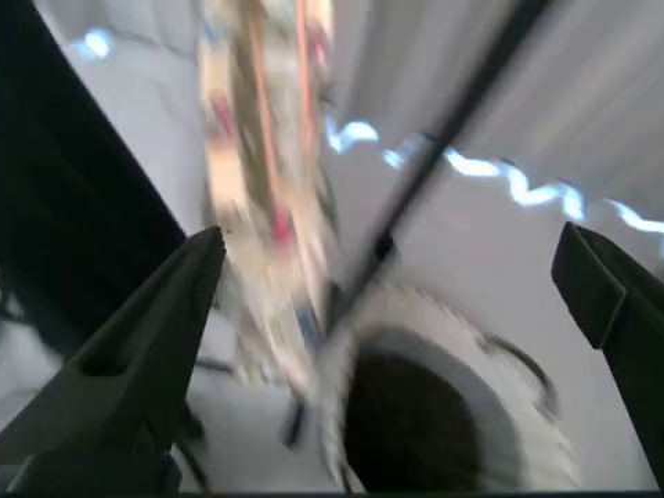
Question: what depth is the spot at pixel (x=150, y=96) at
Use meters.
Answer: 1.321

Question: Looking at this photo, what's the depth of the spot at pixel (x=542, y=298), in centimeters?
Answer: 131.4

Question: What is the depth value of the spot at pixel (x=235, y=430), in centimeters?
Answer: 105.3

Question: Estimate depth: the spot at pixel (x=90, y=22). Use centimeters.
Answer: 128.9

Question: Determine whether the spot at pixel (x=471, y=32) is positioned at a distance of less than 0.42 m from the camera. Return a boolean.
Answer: false

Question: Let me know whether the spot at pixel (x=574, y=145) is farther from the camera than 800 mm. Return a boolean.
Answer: true

